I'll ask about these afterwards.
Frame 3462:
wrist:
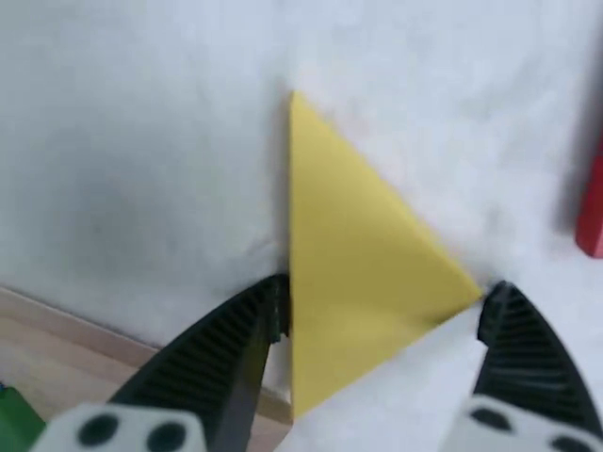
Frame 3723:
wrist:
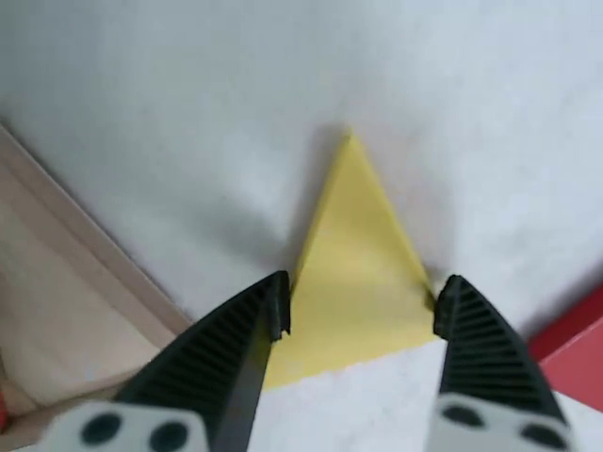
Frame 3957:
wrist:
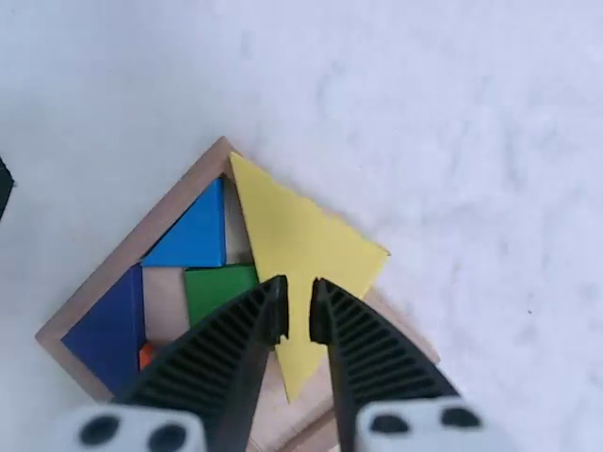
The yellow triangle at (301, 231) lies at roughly 169 millimetres from the camera.
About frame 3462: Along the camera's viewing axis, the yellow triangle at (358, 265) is 111 millimetres out.
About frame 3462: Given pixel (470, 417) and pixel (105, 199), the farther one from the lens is pixel (105, 199).
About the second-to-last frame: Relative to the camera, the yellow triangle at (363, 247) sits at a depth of 114 millimetres.
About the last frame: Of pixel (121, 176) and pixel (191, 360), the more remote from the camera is pixel (121, 176).
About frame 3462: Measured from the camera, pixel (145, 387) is 84 millimetres away.
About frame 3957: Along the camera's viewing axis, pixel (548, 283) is 166 millimetres out.
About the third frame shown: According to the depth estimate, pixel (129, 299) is 183 millimetres from the camera.
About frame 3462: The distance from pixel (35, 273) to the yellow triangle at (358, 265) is 94 millimetres.
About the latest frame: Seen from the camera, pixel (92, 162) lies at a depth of 186 millimetres.
